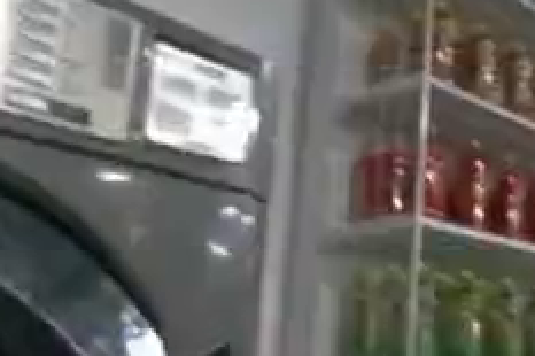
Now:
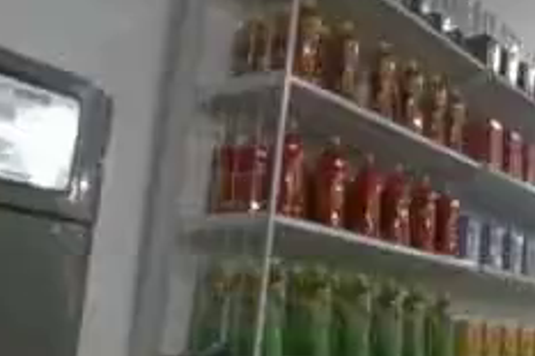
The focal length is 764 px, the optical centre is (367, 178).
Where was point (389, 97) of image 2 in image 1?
[525, 98]
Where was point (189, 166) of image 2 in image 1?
[330, 175]
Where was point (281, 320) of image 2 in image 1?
[430, 326]
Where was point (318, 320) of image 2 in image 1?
[466, 326]
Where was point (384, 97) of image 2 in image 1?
[521, 98]
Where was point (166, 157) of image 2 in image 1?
[306, 169]
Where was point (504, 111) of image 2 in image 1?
out of view
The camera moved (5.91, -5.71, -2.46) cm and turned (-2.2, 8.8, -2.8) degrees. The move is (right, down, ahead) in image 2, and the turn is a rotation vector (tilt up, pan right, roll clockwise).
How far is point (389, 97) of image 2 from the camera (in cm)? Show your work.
In image 1: (525, 98)
Lens distortion: small
With the camera's turn undone = (525, 98) rotated by (2.2, -8.8, 2.8) degrees = (410, 75)
Shift in y = 75 − 97 = -22 px
Pixels from centre = 75 − 178 = -103 px
Depth = (focal length × move down − pixels from centre × move ahead) ÷ shift = (764 × (-5.71) − (-103) × (-2.46)) ÷ (-22) = (-4362.44 − 253.38) ÷ (-22) = -4615.82 ÷ (-22) = 209.8 cm
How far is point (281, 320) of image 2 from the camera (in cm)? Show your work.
In image 1: (430, 326)
Lens distortion: small
With the camera's turn undone = (430, 326) rotated by (2.2, -8.8, 2.8) degrees = (306, 296)
Shift in x = 306 − 281 = 25 px
Pixels from centre = 306 − 367 = -61 px
Depth = (focal length × move right − pixels from centre × move ahead) ÷ shift = (764 × 5.91 − (-61) × (-2.46)) ÷ 25 = (4515.24 − 150.06) ÷ 25 = 4365.18 ÷ 25 = 174.6 cm
